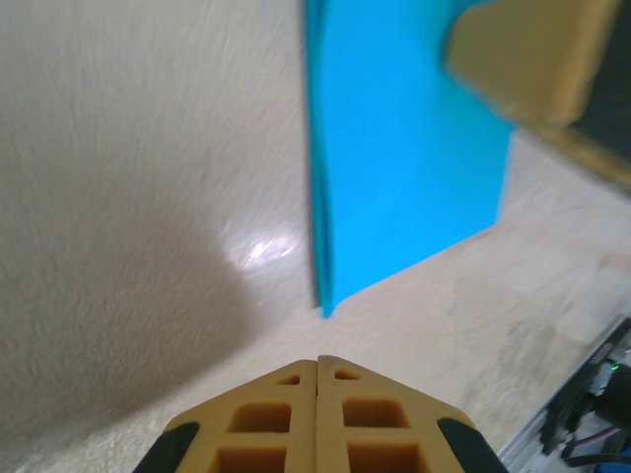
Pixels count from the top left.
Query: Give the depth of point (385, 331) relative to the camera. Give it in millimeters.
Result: 141 millimeters
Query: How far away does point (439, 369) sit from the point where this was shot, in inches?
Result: 7.1 inches
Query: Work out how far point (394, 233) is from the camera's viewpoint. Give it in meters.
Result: 0.125 meters
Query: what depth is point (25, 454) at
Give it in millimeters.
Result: 76 millimeters
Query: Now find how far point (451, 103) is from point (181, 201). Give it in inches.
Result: 3.5 inches
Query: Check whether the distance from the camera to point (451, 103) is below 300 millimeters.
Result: yes
